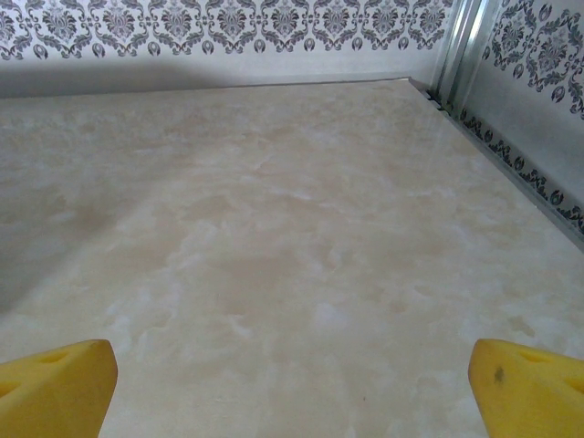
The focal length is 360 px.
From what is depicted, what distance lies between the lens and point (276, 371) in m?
0.179

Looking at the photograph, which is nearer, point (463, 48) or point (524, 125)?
point (524, 125)

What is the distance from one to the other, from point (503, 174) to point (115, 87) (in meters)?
0.427

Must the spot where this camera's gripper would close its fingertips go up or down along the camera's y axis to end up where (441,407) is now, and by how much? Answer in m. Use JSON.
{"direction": "down", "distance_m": 0.052}

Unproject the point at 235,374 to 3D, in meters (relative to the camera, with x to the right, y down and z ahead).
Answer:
(-0.028, 0.075, 0.177)

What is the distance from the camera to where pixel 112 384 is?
0.302 feet

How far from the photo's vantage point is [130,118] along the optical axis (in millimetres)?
369

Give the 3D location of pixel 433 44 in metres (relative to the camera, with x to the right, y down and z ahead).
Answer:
(0.180, -0.227, 0.452)

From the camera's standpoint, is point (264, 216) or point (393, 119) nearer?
point (264, 216)

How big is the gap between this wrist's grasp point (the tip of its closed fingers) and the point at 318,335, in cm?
10.5

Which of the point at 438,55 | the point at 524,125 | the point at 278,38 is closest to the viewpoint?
the point at 524,125

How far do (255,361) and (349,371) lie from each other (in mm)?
47

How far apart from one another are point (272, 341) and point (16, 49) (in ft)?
1.391

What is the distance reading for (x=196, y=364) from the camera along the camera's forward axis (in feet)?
0.592

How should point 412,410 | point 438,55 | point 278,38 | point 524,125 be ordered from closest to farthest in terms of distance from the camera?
1. point 412,410
2. point 524,125
3. point 278,38
4. point 438,55

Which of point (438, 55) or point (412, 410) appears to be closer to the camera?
point (412, 410)

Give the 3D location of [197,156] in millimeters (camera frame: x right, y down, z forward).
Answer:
(-84, -59, 320)

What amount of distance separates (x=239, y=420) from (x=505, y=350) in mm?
124

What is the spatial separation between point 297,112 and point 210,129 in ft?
0.316

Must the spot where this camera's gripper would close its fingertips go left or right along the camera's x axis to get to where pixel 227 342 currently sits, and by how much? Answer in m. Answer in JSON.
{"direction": "left", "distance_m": 0.035}

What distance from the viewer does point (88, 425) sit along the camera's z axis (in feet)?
0.269

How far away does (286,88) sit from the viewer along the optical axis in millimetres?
431

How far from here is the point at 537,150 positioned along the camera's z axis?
1.197ft

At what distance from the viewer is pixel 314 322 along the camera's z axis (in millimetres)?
200

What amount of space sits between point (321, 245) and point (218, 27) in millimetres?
301

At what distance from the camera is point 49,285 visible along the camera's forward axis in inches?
8.39

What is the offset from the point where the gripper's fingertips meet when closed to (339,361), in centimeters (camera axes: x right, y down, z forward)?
(2.4, 3.6, 9.0)
